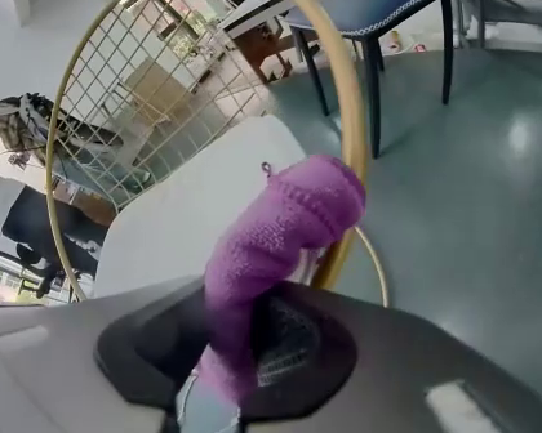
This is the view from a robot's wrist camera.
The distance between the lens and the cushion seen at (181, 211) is 10.4 inches.
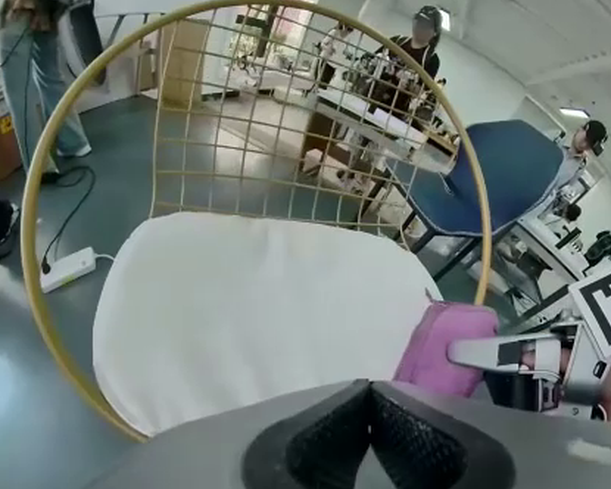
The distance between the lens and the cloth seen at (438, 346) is 7.2 inches.
